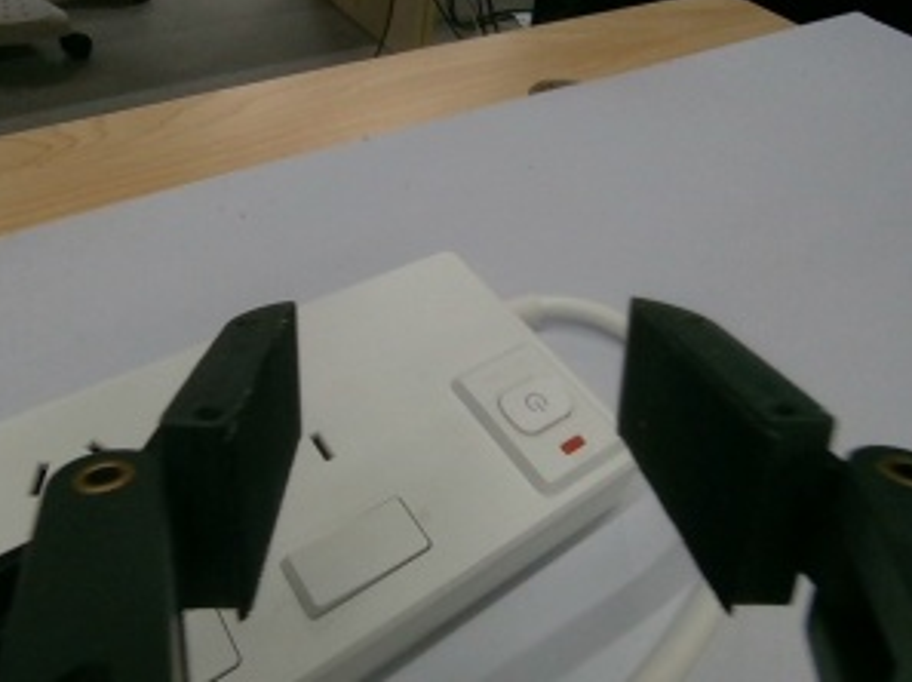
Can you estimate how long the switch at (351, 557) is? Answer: Around 2.8 cm long.
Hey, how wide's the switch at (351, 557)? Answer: I'd put it at 1.3 cm.
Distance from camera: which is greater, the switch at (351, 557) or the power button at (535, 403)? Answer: The power button lies farther out.
